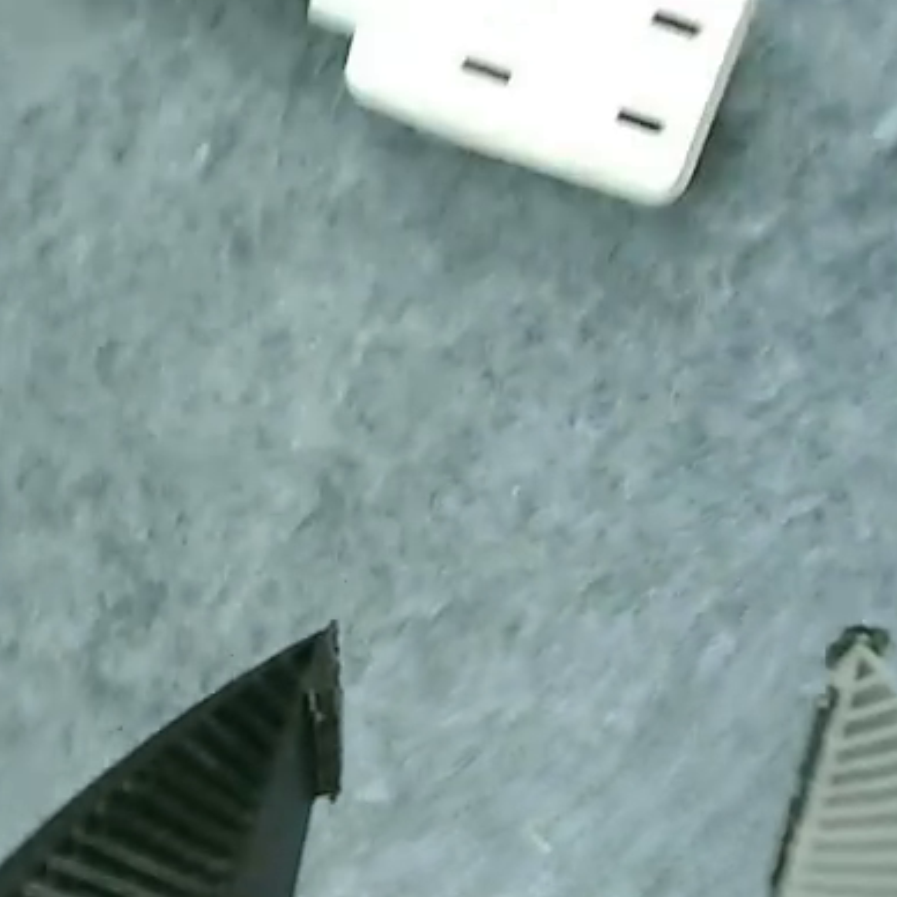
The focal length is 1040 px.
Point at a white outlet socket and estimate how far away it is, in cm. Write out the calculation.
Location: (532, 58)
Edge pixels: (345, 80), (729, 80)
Span in the image = 729 − 345 = 384 px
Real span ≈ 5.0 cm
Distance = focal length × real span ÷ span in the image = 1040 × 5.0 ÷ 384 = 13.5 cm
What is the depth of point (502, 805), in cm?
20.1
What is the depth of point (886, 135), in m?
0.154
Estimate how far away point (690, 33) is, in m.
0.135
